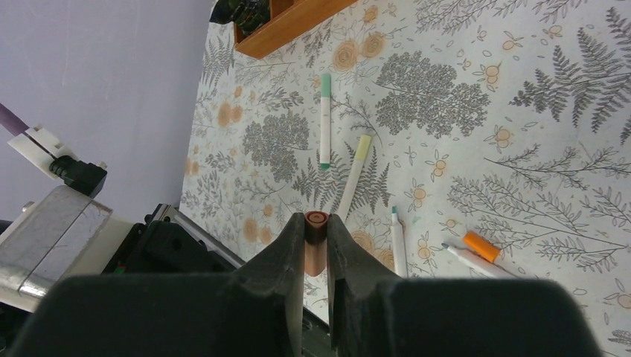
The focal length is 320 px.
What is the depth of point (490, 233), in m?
0.289
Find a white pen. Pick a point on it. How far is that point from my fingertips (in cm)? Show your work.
Where the fingertips would meet: at (316, 219), depth ≈ 14.9 cm
White pen: at (325, 85), depth ≈ 41.7 cm
Ahead = object depth - fingertip depth = 41.7 - 14.9 = 26.8 cm
Right of the fingertips ≈ 1.0 cm
Down from the fingertips ≈ -14.3 cm
Distance = √(ahead² + right² + down²) = √(26.8² + 1.0² + (-14.3)²) = 30.4 cm
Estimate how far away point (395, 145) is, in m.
0.355
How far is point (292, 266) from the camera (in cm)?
8.6
